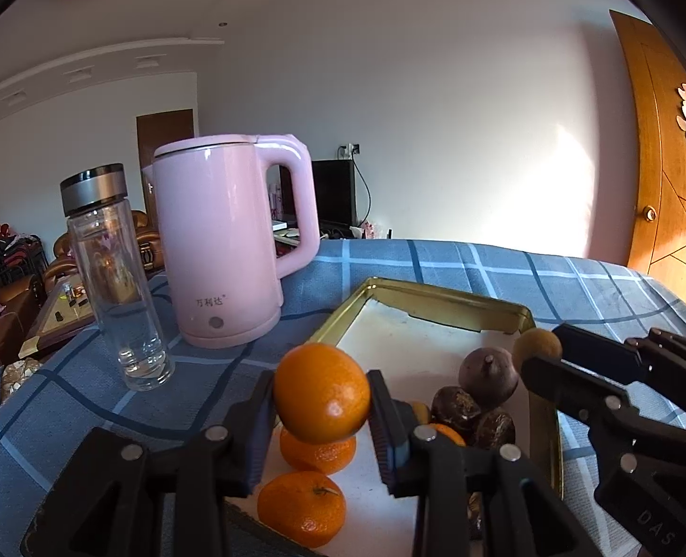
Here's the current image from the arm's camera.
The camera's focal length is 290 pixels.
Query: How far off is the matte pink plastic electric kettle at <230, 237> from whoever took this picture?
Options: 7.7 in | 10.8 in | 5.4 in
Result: 10.8 in
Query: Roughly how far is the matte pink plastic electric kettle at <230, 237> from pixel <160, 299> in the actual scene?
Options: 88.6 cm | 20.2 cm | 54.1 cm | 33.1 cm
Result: 20.2 cm
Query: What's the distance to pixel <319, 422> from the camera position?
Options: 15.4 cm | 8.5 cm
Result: 8.5 cm
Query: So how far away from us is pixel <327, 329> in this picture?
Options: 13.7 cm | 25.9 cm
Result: 25.9 cm
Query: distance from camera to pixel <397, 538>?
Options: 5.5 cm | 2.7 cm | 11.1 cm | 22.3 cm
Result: 11.1 cm
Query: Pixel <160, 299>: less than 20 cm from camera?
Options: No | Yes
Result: No
